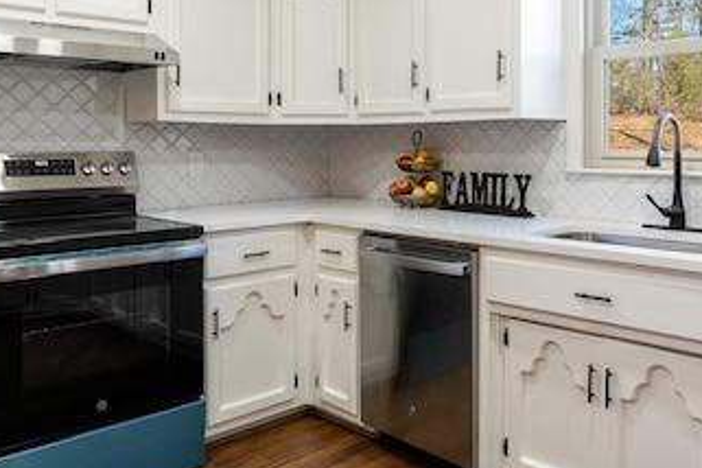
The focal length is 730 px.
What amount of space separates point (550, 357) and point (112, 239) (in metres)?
1.50

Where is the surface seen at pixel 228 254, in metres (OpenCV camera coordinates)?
(-0.47, 0.07, 2.96)

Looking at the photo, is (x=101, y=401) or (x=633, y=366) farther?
(x=101, y=401)

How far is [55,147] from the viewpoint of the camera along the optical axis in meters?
3.06

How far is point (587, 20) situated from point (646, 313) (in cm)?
135

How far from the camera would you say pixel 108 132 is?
320cm

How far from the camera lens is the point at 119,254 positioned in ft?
8.48

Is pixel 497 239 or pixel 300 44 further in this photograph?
pixel 300 44

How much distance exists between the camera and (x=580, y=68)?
2839 mm

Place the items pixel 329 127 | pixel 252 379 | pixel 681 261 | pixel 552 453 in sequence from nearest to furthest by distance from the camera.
pixel 681 261, pixel 552 453, pixel 252 379, pixel 329 127

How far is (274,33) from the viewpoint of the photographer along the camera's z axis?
3345 millimetres

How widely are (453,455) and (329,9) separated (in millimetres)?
2013

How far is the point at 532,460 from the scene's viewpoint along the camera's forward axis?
8.03ft

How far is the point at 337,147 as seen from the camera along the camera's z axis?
3975mm

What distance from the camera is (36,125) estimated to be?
3.00 metres

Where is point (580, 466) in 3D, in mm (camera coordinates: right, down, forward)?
(717, 715, 2303)

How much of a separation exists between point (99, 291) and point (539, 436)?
1524mm

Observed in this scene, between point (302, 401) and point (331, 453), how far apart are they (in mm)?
391

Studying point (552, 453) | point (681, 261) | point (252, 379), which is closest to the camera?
point (681, 261)

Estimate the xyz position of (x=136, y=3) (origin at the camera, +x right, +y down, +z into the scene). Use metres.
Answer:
(-0.85, -0.93, 2.93)

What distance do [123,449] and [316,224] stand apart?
1083 mm

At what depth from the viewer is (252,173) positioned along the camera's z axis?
3.72 meters
